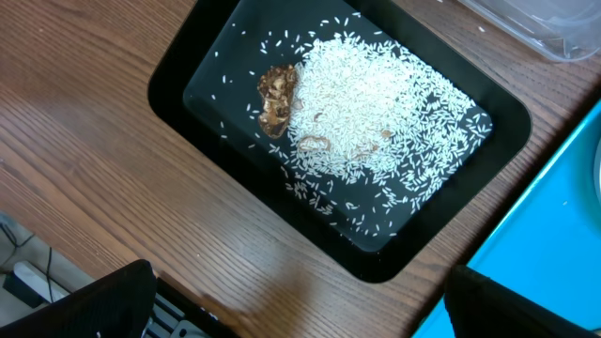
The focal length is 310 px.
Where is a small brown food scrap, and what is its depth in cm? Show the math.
Pixel: (278, 81)
Opposite edges: (267, 135), (281, 66)
Span in pixels = √((281 - 267)² + (135 - 66)²) = 70 px
Real span ≈ 6.0 cm
Depth = focal length · real span / span in pixels = 310 · 6.0 / 70 = 26.6 cm
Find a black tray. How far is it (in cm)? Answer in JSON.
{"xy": [374, 257], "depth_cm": 28.9}
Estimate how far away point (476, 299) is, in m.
0.079
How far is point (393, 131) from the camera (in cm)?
26.9
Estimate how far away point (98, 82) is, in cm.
31.4
